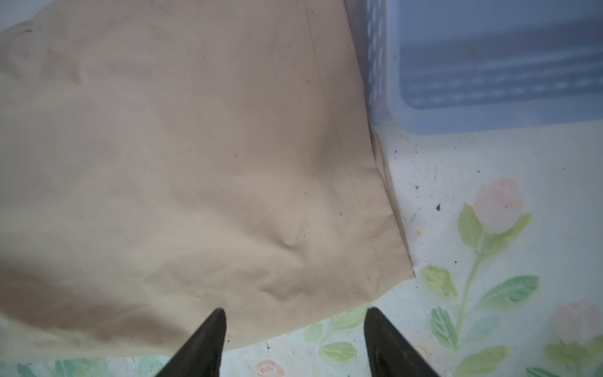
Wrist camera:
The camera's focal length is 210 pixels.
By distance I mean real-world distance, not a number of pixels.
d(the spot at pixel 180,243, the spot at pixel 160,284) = 5.1 cm.
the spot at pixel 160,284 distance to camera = 22.1 cm.
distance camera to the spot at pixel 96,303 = 23.1 cm.
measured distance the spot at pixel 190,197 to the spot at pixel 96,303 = 16.3 cm.
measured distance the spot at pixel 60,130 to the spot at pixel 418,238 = 35.2 cm.
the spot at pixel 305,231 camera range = 20.0 cm.
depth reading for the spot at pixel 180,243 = 21.1 cm.
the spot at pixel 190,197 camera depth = 20.2 cm.
